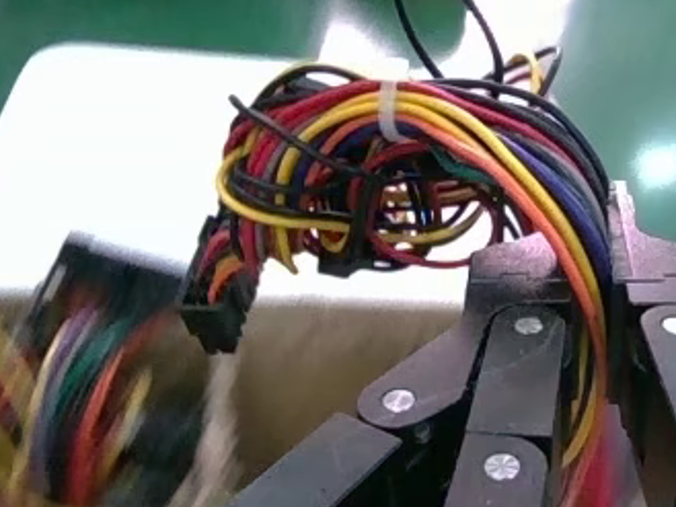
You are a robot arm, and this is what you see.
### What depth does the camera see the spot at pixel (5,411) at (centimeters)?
29.7 centimeters

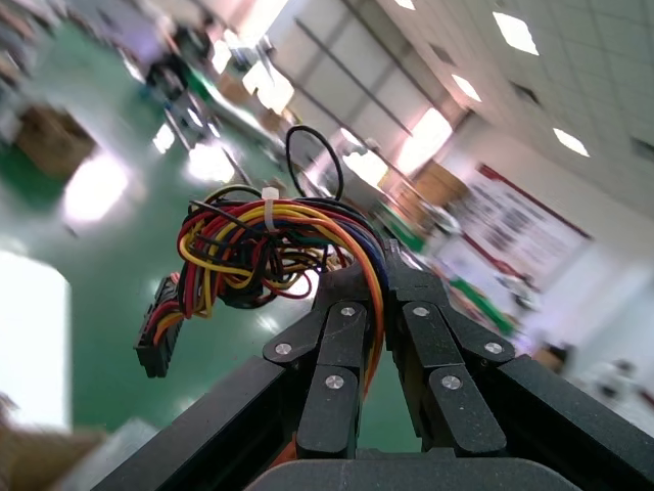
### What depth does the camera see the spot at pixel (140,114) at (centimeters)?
420.1 centimeters

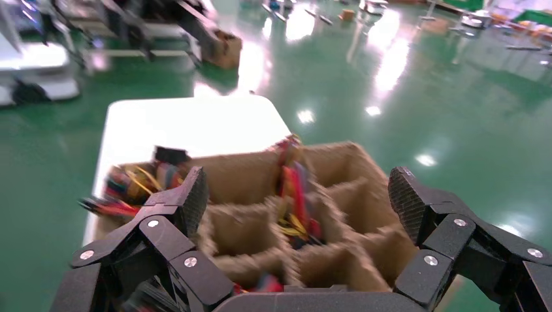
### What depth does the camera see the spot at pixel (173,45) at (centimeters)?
283.6 centimeters

